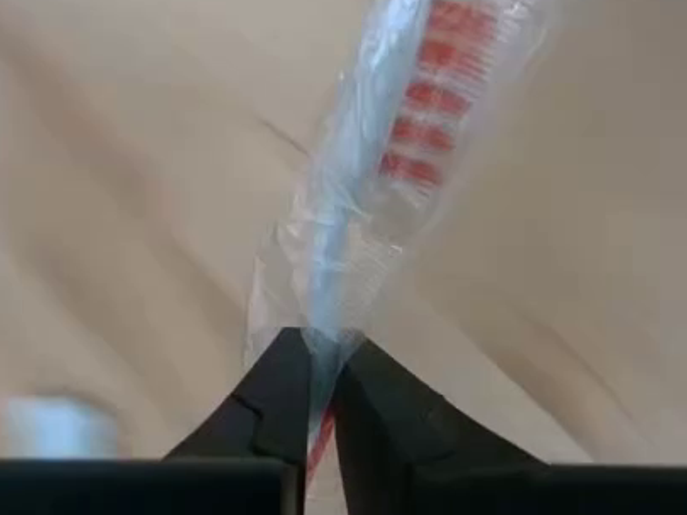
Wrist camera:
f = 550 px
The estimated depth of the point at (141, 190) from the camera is 166 mm.
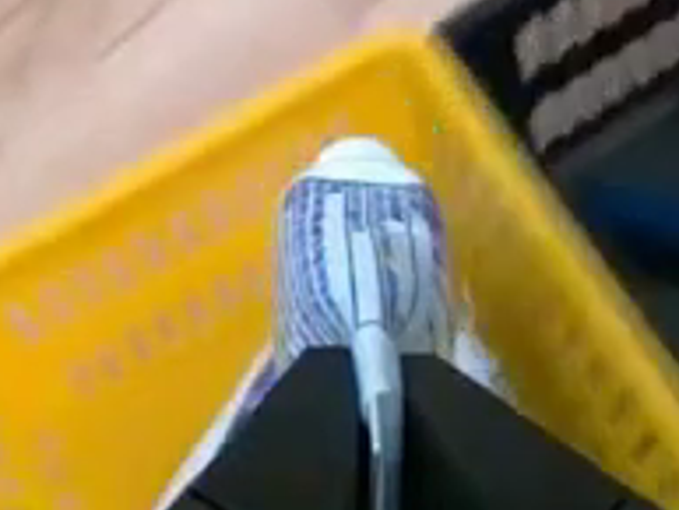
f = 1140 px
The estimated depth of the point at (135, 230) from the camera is 206 mm.
